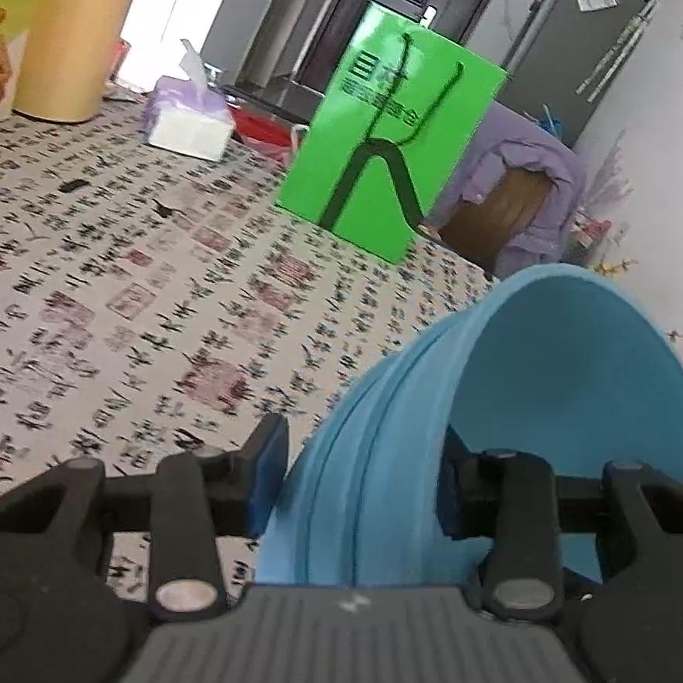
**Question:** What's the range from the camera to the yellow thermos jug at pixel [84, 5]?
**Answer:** 55.4 cm.

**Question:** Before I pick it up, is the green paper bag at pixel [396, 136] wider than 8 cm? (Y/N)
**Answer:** Y.

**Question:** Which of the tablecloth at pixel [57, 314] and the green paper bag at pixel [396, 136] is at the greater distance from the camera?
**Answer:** The green paper bag.

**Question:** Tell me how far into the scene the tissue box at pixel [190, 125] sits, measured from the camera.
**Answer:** 69.4 cm.

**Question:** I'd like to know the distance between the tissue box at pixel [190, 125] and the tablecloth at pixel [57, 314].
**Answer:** 38.2 cm.

